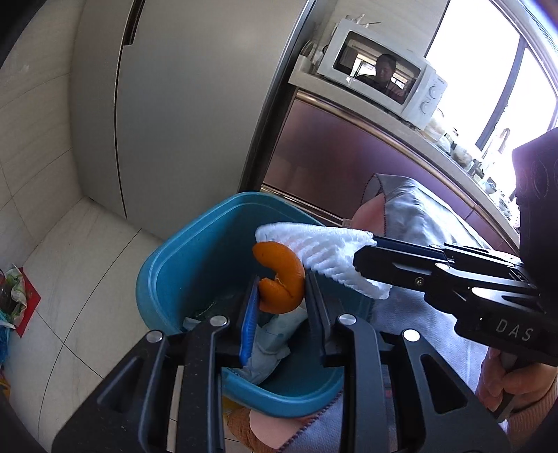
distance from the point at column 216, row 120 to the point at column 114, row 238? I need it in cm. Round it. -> roughly 77 cm
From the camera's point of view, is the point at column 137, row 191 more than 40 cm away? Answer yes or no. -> yes
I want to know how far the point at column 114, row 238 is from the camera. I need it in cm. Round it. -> roughly 79 cm
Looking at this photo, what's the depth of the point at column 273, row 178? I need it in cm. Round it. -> roughly 67 cm
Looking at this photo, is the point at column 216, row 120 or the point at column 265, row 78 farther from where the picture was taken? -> the point at column 216, row 120
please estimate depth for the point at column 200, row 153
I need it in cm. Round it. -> roughly 55 cm
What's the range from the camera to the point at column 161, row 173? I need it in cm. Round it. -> roughly 62 cm
